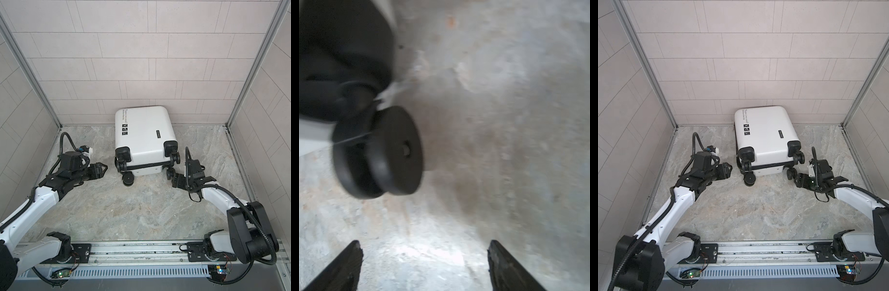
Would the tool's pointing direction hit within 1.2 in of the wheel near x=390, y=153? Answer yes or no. No.
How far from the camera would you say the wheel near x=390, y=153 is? The depth of the wheel near x=390, y=153 is 3.6 in.
